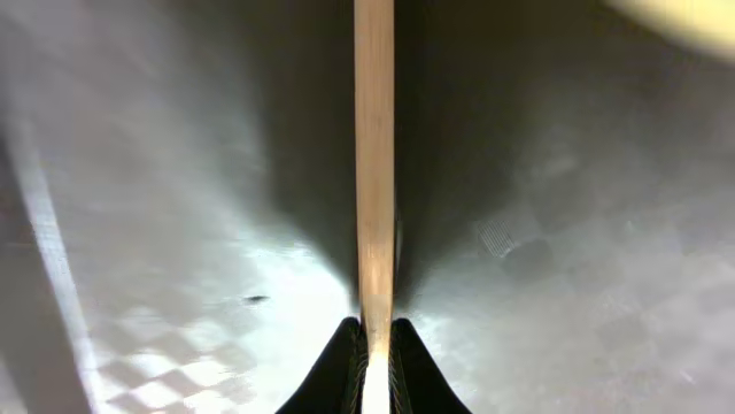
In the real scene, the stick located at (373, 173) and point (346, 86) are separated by 0.019 m, point to point.
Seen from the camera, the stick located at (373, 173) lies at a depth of 0.083 m.
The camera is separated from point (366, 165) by 0.082 m.
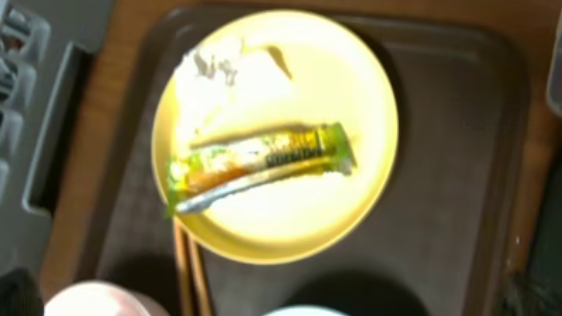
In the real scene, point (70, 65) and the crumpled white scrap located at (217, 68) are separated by 0.144 m, point to point.
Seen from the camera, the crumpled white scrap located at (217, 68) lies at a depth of 0.352 m.
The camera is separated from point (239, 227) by 0.338 m.
